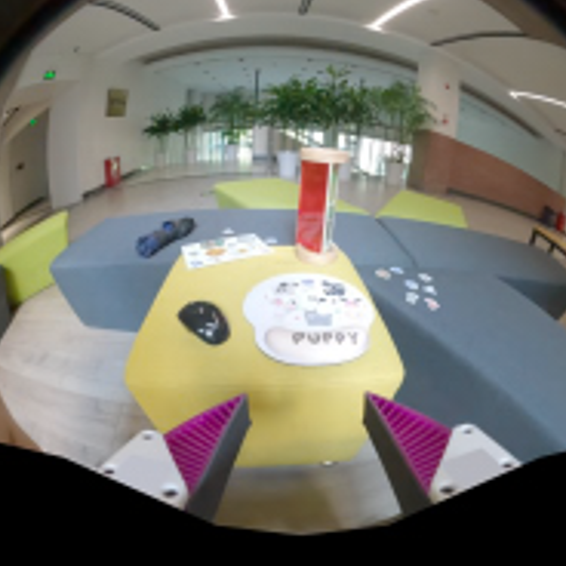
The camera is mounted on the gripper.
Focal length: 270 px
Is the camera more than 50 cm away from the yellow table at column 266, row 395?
No.
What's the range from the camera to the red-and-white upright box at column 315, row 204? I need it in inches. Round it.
22 in.
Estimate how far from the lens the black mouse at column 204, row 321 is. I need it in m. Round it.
0.39 m.
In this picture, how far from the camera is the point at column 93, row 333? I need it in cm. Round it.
95 cm.
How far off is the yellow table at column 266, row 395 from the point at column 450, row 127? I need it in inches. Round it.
206 in.
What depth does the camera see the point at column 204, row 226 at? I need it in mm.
937 mm.
